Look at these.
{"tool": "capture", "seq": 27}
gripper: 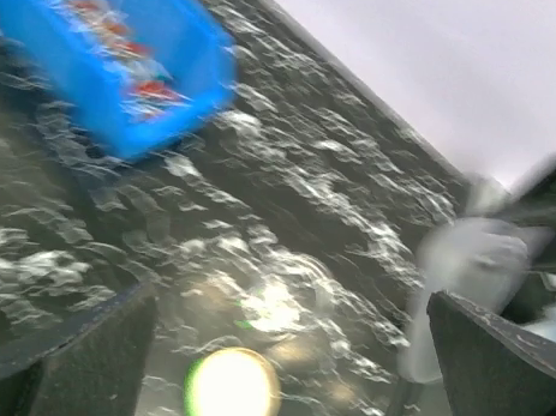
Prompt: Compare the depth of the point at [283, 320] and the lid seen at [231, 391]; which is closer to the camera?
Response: Closer: the lid seen at [231, 391]

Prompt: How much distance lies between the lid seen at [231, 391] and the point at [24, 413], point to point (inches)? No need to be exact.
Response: About 16 inches.

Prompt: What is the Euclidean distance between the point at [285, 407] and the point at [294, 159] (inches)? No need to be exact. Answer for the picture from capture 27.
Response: Roughly 13 inches.

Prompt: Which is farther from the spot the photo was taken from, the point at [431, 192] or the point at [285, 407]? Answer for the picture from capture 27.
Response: The point at [431, 192] is deeper.

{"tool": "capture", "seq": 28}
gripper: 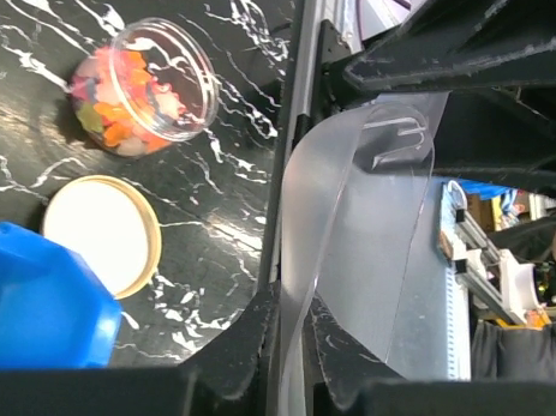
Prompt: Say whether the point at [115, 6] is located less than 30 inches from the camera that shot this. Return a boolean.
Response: True

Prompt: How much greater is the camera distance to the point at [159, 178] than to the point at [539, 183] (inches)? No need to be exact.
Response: The gap is 8 inches.

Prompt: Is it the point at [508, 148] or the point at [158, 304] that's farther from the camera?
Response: The point at [158, 304].

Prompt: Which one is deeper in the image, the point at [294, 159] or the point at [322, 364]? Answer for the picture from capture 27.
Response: The point at [294, 159] is the farther one.

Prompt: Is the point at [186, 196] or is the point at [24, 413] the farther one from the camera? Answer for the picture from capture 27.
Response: It's the point at [186, 196].

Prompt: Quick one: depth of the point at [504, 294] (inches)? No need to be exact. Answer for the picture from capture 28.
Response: Looks like 42 inches.

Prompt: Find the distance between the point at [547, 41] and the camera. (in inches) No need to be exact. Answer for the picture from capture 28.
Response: I'd say 6 inches.

